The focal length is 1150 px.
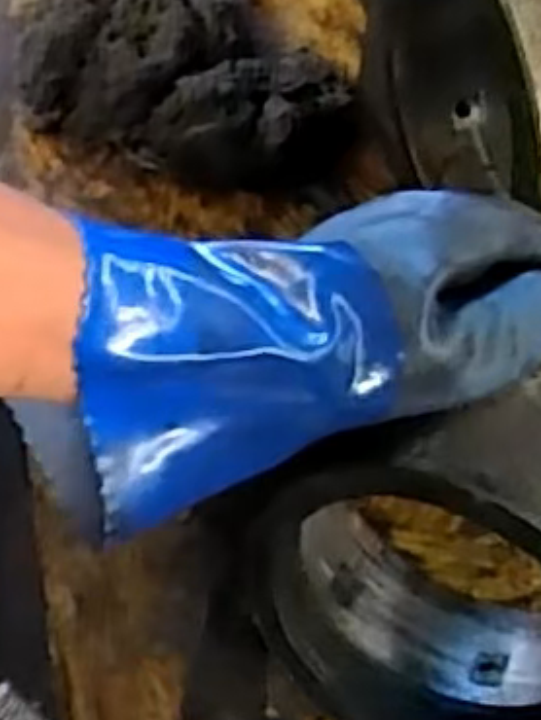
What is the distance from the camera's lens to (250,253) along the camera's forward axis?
40.6cm

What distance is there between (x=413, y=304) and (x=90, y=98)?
1.293ft

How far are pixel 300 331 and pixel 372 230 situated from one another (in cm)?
5.9

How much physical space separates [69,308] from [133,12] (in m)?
0.43

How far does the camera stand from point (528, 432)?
1.359 feet

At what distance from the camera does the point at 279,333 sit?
14.98 inches

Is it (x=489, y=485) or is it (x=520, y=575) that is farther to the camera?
(x=520, y=575)

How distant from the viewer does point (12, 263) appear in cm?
32.3

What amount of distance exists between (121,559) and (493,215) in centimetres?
30.8

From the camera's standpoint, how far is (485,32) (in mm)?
641

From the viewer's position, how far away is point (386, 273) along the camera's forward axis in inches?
15.76

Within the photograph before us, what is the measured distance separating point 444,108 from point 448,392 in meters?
0.33

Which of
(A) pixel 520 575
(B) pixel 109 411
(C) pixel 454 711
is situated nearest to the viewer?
(B) pixel 109 411

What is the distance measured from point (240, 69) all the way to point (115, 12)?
0.09 m

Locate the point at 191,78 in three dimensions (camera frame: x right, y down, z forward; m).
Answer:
(-0.049, -0.175, 0.702)

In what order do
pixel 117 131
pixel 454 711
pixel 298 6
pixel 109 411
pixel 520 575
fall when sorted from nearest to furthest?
pixel 109 411
pixel 454 711
pixel 520 575
pixel 117 131
pixel 298 6

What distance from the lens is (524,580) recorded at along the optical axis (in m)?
0.65

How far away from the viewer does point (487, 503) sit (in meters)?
0.42

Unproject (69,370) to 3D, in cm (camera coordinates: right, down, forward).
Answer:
(-6.2, 0.3, 35.6)

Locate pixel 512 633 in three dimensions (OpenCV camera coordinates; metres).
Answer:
(0.117, 0.130, 0.574)

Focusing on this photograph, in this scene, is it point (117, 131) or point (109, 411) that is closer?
point (109, 411)

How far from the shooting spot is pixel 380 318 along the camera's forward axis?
0.40 meters

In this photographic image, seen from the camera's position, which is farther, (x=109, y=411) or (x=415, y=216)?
(x=415, y=216)
